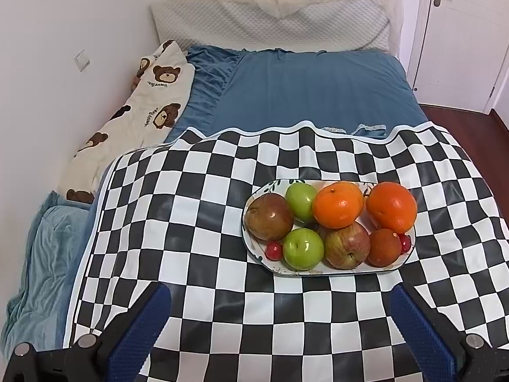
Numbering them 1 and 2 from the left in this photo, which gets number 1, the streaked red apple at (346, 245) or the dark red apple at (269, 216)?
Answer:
the dark red apple
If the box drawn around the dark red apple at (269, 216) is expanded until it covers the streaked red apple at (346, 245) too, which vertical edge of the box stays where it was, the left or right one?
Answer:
left
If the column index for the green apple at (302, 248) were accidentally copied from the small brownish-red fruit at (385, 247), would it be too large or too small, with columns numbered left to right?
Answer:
too large
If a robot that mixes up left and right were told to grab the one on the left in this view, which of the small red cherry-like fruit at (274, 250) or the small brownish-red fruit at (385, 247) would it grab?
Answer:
the small brownish-red fruit
